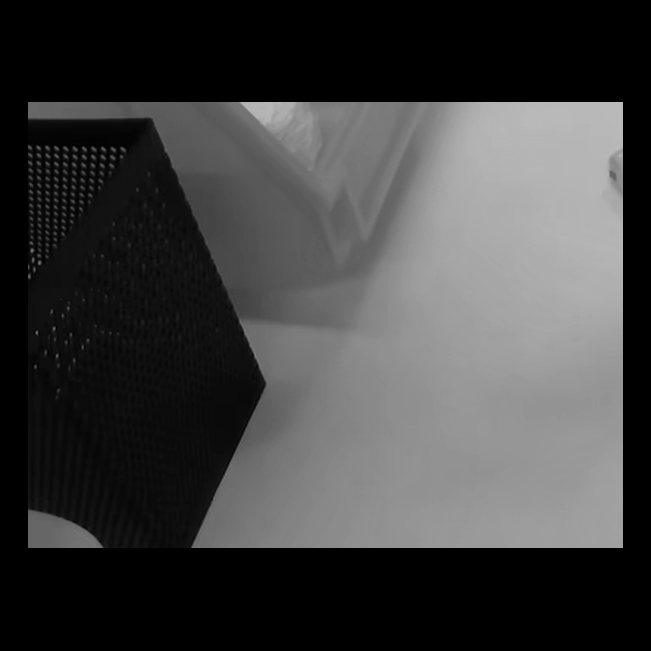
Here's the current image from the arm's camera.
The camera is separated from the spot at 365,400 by 11.4 inches.
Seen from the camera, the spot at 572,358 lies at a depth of 11.1 inches.
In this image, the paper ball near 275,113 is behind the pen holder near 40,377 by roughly 5.3 inches.
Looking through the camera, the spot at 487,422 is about 10.7 inches away.
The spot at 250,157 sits 10.3 inches from the camera.
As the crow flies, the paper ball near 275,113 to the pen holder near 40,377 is 6.7 inches.
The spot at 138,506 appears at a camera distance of 9.3 inches.
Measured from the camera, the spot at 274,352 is 12.3 inches away.
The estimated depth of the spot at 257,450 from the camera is 11.2 inches.
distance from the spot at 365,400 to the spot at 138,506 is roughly 3.3 inches
